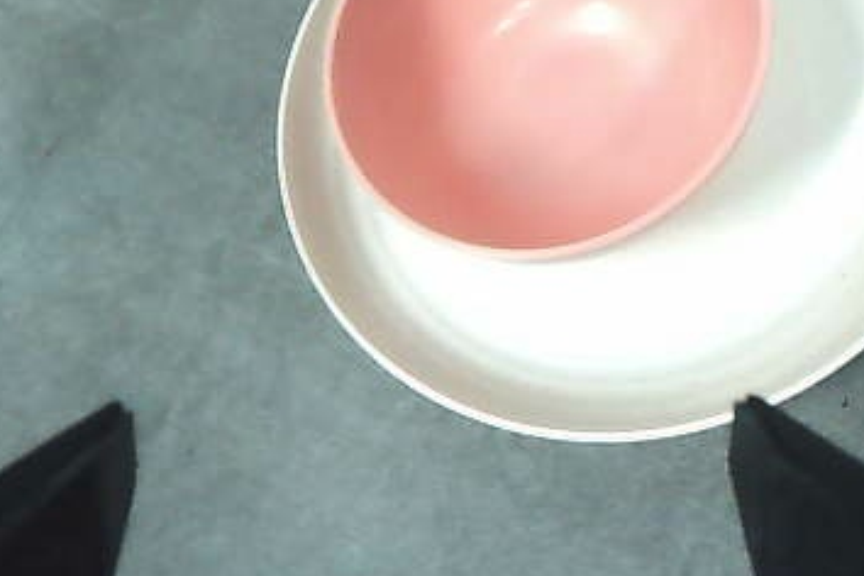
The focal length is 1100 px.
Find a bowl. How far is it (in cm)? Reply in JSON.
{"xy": [550, 35], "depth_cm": 35.6}
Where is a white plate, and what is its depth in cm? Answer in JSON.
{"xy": [784, 267], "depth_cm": 30.5}
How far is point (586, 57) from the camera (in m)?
0.351
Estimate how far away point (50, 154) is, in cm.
39.8
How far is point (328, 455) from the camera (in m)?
0.329
